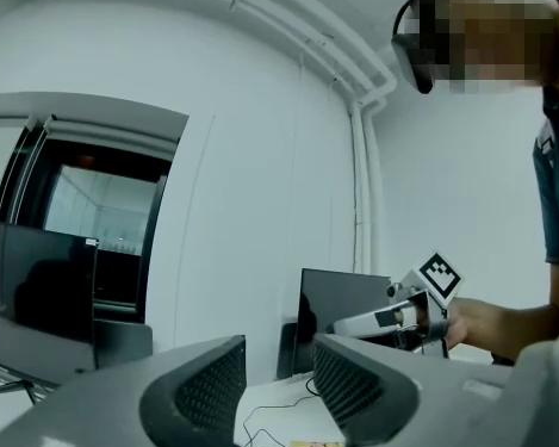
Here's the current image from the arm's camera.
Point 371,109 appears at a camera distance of 1504 mm.
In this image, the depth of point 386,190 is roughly 1288 mm.
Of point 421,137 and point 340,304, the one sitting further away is point 421,137.
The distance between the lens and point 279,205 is 840 mm.
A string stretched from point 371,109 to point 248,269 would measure 1822 mm.
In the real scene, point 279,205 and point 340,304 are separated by 506 mm, point to point.
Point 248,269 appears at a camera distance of 687 mm.
